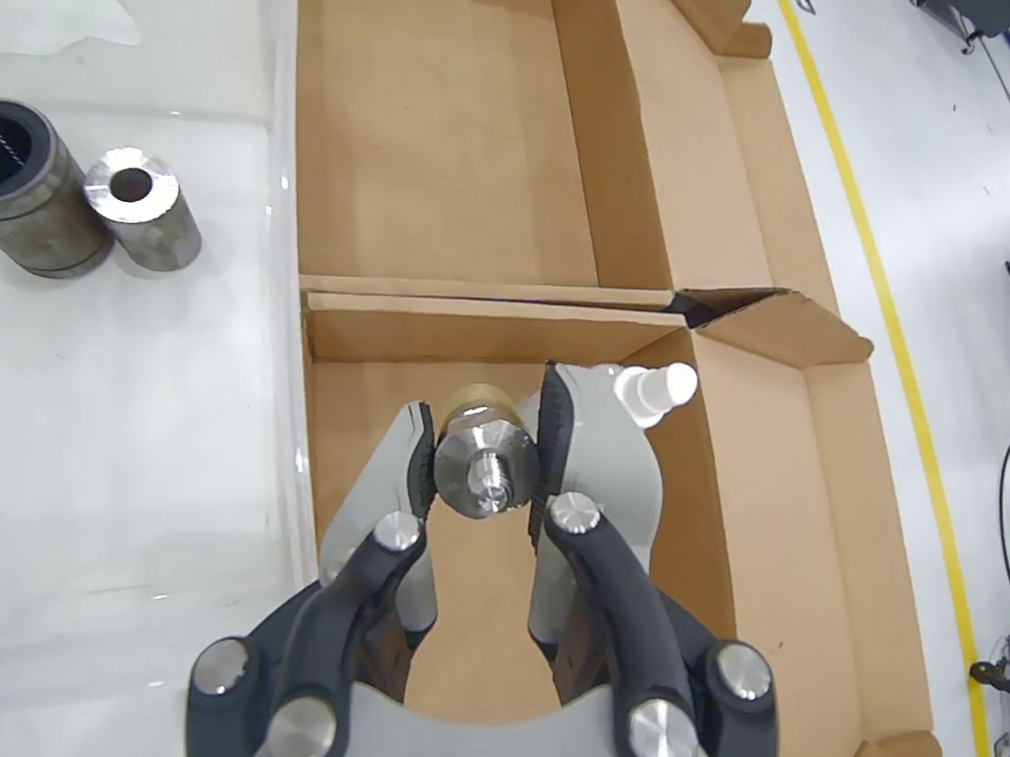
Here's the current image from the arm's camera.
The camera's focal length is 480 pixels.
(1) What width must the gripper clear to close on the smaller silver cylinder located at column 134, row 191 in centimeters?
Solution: Best guess: 3.8cm.
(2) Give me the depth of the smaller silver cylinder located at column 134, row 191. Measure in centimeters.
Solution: The smaller silver cylinder located at column 134, row 191 sits about 22.1cm away.
